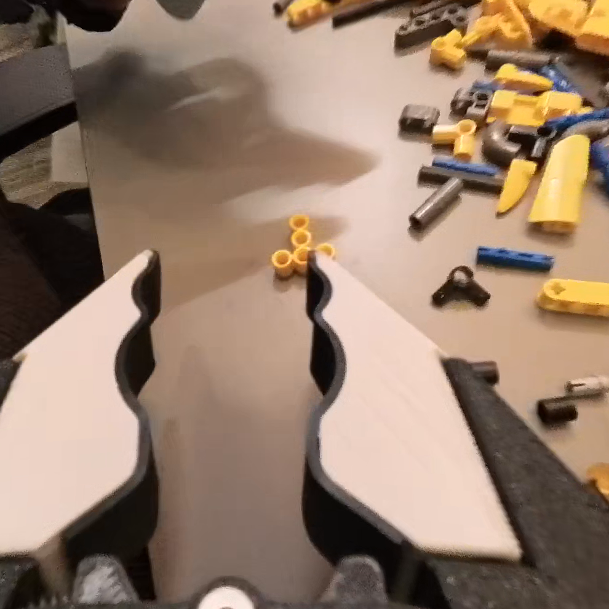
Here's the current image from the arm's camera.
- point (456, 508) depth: 7.1 cm
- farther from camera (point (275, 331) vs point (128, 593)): point (275, 331)
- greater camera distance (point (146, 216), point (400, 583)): point (146, 216)
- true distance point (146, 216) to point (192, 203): 2.2 cm
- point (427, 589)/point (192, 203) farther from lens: point (192, 203)
